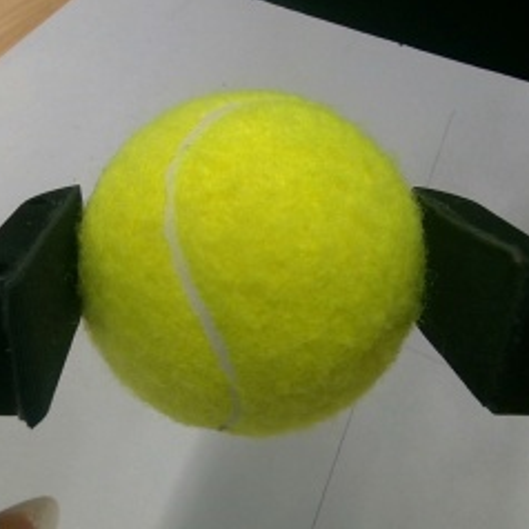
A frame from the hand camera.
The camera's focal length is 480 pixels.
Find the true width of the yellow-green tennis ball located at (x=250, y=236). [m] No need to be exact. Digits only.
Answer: 0.06
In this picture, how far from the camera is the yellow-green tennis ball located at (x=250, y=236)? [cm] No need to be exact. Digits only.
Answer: 8
